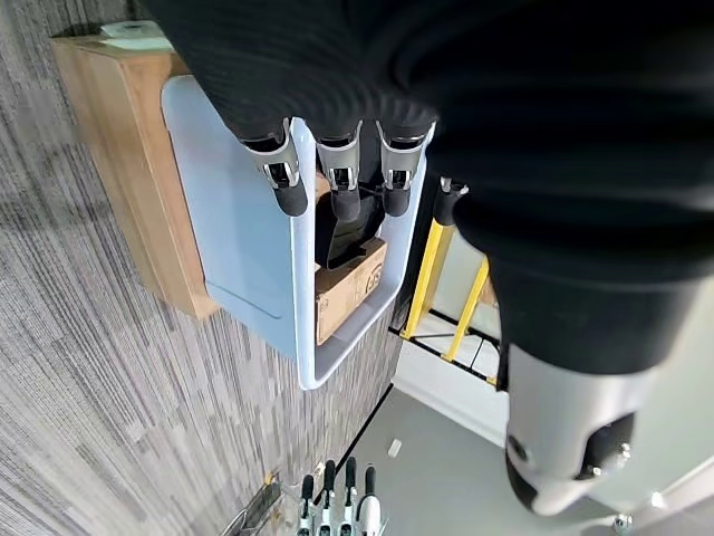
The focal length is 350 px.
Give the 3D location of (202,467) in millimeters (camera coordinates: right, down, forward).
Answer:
(-531, 586, 1147)

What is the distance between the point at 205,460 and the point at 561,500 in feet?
4.35

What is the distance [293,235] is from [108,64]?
309mm

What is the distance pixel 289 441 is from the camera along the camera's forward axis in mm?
1643

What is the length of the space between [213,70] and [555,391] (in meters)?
0.10

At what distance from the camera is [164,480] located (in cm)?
101.5

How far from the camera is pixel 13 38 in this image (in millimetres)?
424

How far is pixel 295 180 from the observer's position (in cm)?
15.2

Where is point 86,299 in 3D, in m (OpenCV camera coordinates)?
(-0.509, 0.021, 0.641)

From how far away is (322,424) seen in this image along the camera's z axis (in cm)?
194.3

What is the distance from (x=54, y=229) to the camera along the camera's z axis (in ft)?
1.82

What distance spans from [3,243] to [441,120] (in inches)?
27.61

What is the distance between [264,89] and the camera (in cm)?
8.1

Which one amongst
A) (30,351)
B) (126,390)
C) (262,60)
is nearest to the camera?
(262,60)

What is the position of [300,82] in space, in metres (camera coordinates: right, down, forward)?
(-0.014, -0.045, 0.076)

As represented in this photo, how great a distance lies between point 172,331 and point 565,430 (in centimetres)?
91.7

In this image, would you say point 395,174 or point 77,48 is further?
point 77,48

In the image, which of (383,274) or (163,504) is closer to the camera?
(383,274)

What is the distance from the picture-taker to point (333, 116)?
0.293 ft

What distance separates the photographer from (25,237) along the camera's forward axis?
526 mm

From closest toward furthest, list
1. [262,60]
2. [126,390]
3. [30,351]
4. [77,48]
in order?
[262,60] → [77,48] → [30,351] → [126,390]

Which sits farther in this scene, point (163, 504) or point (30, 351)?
point (163, 504)

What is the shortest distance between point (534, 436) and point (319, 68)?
83 mm
